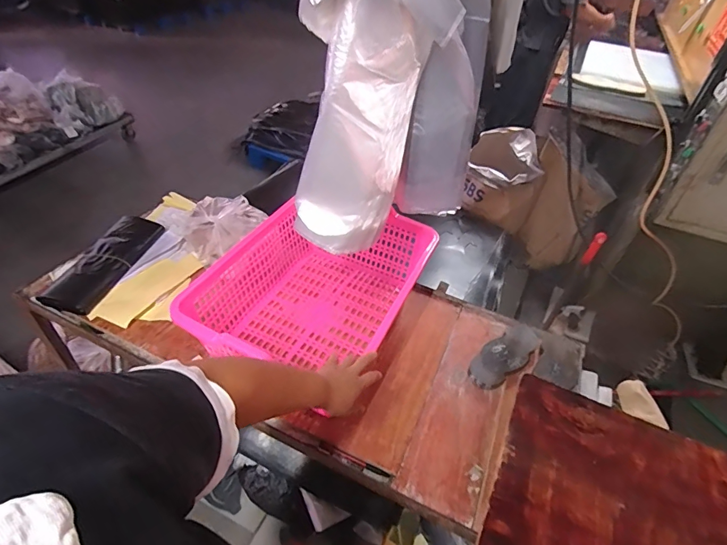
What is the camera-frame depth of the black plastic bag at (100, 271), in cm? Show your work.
Edges: (57, 310), (153, 221)
Actual size across the line of sight ≈ 31.8 cm
Size in pixels = √((153 - 57)² + (310 - 221)²) = 131 px
Focal length ≈ 420 px
Distance from the camera = focal length × actual size / size in pixels = 420 × 31.8 / 131 = 102.0 cm
